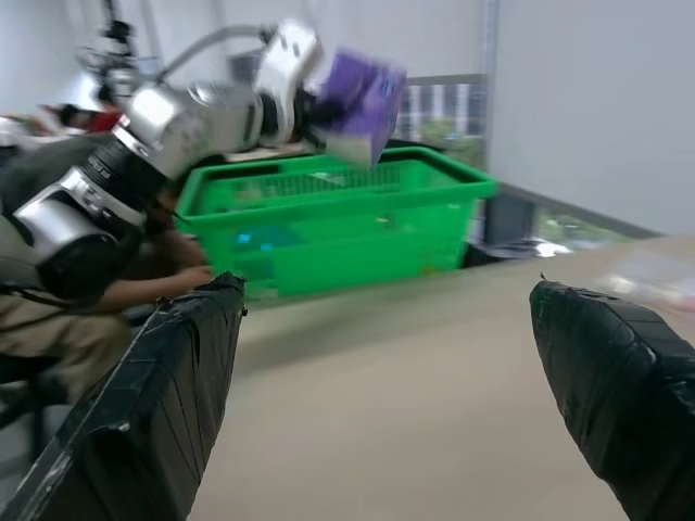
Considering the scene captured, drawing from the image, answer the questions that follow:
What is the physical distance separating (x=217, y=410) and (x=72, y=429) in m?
0.029

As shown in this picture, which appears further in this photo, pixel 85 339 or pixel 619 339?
pixel 85 339

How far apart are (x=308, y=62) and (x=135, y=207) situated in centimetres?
19.7

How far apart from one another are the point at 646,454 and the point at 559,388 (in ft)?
0.082

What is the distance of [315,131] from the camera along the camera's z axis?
412mm

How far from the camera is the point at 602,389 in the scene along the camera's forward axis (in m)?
0.072

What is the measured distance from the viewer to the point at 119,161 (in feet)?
1.073

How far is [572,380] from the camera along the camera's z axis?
3.22 inches

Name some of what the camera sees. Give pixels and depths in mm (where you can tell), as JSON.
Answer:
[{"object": "green basket", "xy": [327, 217]}, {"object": "pack", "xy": [364, 91], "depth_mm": 412}]

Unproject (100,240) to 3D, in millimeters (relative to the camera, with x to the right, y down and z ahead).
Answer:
(-184, -15, 324)

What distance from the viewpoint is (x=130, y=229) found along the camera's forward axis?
1.127 feet

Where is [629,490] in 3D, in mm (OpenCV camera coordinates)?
(46, 37, 68)

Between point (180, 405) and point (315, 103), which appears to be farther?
point (315, 103)

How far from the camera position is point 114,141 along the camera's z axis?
333 millimetres

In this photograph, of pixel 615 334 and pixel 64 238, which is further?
pixel 64 238

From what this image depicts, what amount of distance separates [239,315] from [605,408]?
7.4 centimetres

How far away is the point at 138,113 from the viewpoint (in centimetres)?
32.3

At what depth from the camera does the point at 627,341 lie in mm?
67
